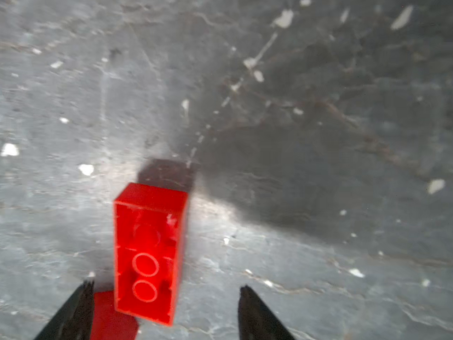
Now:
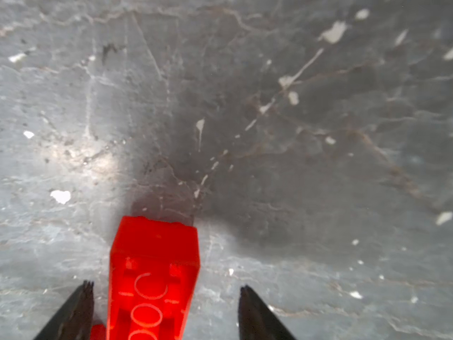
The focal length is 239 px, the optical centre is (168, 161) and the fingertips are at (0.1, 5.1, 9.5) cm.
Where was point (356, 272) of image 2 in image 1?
[351, 246]
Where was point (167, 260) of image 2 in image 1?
[158, 211]
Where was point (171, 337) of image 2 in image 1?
[167, 288]
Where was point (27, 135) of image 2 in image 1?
[62, 120]
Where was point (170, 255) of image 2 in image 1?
[160, 207]
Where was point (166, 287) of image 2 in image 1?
[159, 237]
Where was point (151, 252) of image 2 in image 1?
[145, 204]
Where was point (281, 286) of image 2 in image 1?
[276, 258]
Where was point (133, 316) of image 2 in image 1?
[135, 265]
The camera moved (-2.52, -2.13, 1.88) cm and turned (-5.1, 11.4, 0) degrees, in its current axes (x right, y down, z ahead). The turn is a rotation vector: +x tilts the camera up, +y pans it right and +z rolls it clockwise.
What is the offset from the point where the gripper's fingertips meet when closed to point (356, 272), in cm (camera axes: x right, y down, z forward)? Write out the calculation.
Match in image 1: (351, 246)
Lens distortion: small
With the camera's turn undone = (351, 246) rotated by (5.1, -11.4, 0) degrees = (281, 214)
Parallax in x = 281 - 356 = -75 px
Pixels from centre = 281 - 168 = 113 px
Depth = (focal length * move right - pixels from centre * move ahead) / parallax = (239 * (-2.52) - 113 * 1.88) / (-75) = (-602.28 - 212.44) / (-75) = -814.72 / (-75) = 10.9 cm
Right of the camera ~ 8.6 cm
Down from the camera ~ 4.7 cm
Offset = (right, down, depth) - fingertips = (8.6, 4.7, 10.9) - (0.1, 5.1, 9.5) = (8.5, -0.4, 1.4) cm
Between the fingers? no
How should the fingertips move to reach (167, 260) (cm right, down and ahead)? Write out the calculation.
Match in image 1: (158, 211)
Lens distortion: small
With the camera's turn undone = (158, 211) rotated by (5.1, -11.4, 0) degrees = (110, 190)
Parallax in y = 190 - 260 = -70 px
Pixels from centre = 190 - 161 = 29 px
Depth = (focal length * move down - pixels from centre * move ahead) / parallax = (239 * (-2.13) - 29 * 1.88) / (-70) = (-509.07 - 54.52) / (-70) = -563.59 / (-70) = 8.1 cm
Right of the camera ~ 0.0 cm
Down from the camera ~ 3.1 cm
Offset = (right, down, depth) - fingertips = (0.0, 3.1, 8.1) - (0.1, 5.1, 9.5) = (-0.1, -2.0, -1.4) cm
Between the fingers? no
